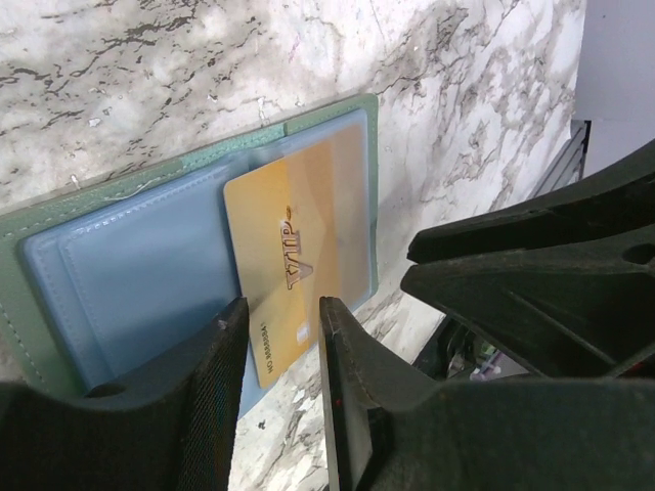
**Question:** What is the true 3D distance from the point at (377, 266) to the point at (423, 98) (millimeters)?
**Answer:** 94 mm

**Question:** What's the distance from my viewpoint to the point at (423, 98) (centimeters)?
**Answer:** 24.2 cm

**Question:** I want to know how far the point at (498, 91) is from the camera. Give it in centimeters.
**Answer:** 33.0 cm

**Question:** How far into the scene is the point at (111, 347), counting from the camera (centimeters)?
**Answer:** 11.7 cm

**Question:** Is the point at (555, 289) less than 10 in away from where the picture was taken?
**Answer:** yes

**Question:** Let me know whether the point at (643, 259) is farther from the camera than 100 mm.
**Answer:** yes

